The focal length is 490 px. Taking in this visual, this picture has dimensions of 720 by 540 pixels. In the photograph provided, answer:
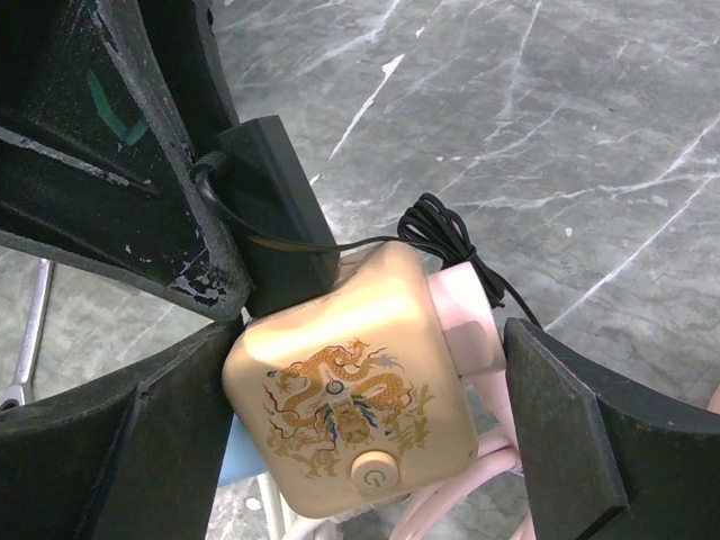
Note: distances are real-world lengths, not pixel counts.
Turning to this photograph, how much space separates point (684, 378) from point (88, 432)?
253mm

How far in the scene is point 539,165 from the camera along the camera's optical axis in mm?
292

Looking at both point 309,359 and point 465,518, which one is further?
point 465,518

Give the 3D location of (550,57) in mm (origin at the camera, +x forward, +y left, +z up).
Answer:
(322, -130, 145)

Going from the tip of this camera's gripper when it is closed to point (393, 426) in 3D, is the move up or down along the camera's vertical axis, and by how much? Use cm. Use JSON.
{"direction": "down", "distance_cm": 2.1}

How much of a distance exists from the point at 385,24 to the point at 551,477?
0.36 metres

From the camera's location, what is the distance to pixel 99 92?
0.11m

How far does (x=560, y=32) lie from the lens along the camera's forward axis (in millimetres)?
329

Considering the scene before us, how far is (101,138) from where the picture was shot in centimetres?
11.5

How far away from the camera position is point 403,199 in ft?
1.00

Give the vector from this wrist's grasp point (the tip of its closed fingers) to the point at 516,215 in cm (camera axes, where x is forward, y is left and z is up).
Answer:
(13.3, -8.7, 5.0)

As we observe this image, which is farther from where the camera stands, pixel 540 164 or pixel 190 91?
pixel 540 164

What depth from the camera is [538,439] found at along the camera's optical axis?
0.11 meters

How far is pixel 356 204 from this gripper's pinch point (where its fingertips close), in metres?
0.18

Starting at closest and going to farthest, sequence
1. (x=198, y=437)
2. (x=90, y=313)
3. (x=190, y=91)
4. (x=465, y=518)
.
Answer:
(x=198, y=437), (x=190, y=91), (x=465, y=518), (x=90, y=313)

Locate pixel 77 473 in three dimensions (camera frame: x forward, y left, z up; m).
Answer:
(0.071, 0.040, -0.028)

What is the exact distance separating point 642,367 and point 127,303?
0.31 metres

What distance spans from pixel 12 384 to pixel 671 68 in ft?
1.51

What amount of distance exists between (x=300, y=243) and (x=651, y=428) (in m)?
0.09

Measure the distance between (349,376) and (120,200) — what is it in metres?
0.07

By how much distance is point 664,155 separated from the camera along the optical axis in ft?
0.90

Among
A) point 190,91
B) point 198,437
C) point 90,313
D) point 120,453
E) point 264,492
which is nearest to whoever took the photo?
point 120,453

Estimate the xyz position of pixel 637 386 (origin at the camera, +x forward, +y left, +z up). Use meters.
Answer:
(0.088, -0.053, -0.022)

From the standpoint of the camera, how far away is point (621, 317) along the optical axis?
0.805 feet

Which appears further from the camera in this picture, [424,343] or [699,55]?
[699,55]

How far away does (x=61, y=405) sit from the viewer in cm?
8.5

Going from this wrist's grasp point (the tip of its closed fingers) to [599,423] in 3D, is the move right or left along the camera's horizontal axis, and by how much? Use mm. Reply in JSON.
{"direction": "right", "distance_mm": 35}
